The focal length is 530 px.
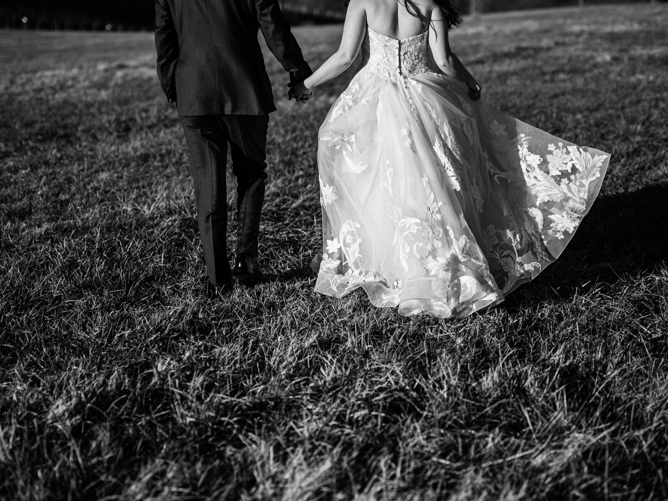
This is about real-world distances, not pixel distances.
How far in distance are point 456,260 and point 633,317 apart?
3.70ft

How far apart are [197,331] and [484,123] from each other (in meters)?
2.43

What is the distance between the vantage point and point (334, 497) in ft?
6.46

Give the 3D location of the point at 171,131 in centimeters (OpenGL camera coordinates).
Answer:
(-256, 187, -824)

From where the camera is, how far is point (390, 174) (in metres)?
3.30

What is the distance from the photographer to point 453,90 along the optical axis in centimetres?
355

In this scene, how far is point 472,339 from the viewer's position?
2.95m

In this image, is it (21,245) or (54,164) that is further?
(54,164)

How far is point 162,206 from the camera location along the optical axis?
4.94 m

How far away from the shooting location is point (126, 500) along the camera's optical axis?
6.46ft

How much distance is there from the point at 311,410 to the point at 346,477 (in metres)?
0.41

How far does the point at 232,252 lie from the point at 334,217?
110 cm

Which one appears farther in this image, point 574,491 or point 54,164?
point 54,164

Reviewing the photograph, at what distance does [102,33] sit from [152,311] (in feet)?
159

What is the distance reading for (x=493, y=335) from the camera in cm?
299

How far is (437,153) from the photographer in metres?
3.28

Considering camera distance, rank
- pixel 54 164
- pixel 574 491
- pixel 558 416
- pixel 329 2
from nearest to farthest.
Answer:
pixel 574 491
pixel 558 416
pixel 54 164
pixel 329 2

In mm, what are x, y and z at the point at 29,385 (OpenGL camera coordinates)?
(-1512, -668, -2591)

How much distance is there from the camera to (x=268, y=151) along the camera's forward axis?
6985mm

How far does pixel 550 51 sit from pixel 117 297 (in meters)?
17.5

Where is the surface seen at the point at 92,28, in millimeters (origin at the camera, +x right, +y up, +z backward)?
(-25953, 23792, -56110)

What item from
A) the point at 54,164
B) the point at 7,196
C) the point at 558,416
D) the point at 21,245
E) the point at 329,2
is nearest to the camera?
the point at 558,416
